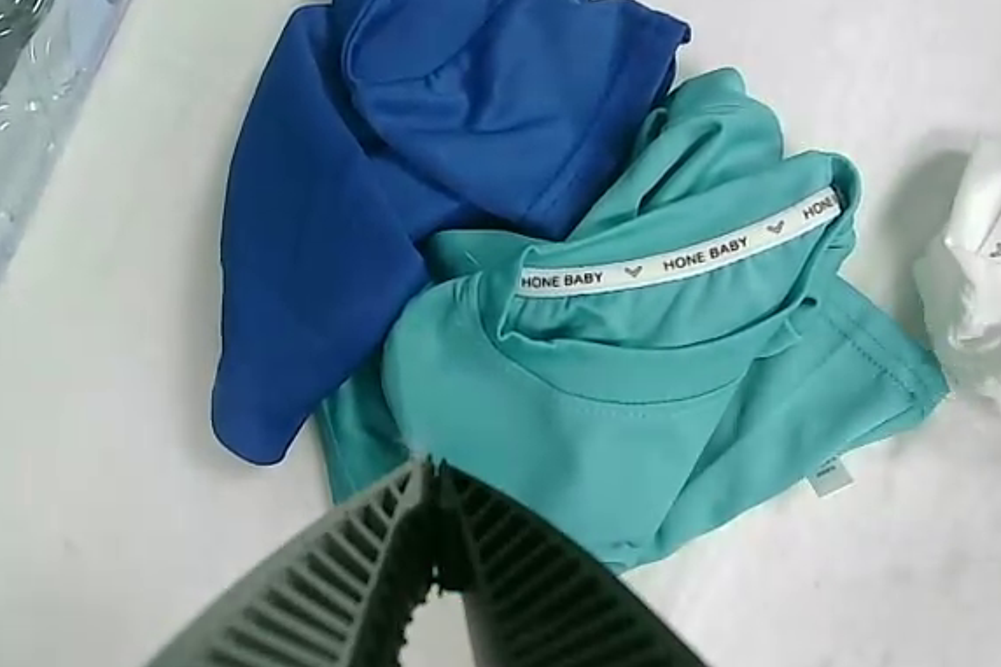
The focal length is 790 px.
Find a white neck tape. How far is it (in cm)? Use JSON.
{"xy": [816, 212], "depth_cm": 26.2}
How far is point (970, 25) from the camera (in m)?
0.303
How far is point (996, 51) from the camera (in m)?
0.299
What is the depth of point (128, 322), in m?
0.370
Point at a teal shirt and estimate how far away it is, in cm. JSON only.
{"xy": [648, 372], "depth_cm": 26.2}
